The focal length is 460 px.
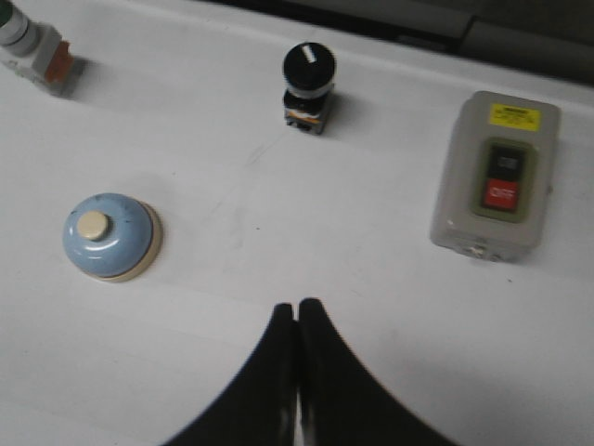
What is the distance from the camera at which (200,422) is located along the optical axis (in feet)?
0.217

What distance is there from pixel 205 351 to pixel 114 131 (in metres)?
0.185

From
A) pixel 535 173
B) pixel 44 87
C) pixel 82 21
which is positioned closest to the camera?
pixel 535 173

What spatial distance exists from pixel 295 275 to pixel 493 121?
0.552ft

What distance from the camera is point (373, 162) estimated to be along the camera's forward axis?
35.0cm

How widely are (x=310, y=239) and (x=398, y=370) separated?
0.353ft

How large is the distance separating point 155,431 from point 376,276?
181 millimetres

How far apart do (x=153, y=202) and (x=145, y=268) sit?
5.1 centimetres

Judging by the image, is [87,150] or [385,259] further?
[87,150]

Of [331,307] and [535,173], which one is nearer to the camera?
[535,173]

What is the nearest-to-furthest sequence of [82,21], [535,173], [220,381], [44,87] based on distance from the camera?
[535,173]
[220,381]
[44,87]
[82,21]

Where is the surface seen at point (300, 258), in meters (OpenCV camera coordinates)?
(0.005, 0.034, 0.333)

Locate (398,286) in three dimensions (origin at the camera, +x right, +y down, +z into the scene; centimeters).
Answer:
(7.4, 5.3, 32.5)

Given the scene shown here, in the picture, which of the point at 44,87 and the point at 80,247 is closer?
the point at 80,247

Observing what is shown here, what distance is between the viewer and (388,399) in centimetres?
7.2

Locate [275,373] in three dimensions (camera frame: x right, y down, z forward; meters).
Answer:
(-0.003, 0.028, 0.080)

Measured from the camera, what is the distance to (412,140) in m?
0.354

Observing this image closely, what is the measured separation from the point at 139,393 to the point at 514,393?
24.9cm

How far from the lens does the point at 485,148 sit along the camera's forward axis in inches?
11.54

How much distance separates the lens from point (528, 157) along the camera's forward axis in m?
0.291

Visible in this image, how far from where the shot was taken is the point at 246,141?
359mm

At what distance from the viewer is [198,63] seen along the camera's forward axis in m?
0.378

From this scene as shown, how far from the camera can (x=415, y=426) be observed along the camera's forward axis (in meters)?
0.064
